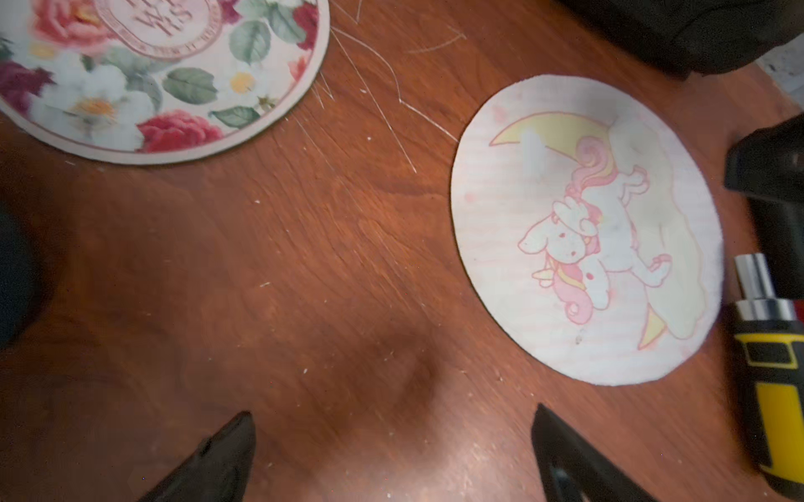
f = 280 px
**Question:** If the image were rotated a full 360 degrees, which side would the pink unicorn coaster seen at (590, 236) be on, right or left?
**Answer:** right

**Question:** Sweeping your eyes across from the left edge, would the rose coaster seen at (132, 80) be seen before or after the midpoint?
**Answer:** before

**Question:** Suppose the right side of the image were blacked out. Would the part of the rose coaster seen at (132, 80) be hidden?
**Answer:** no

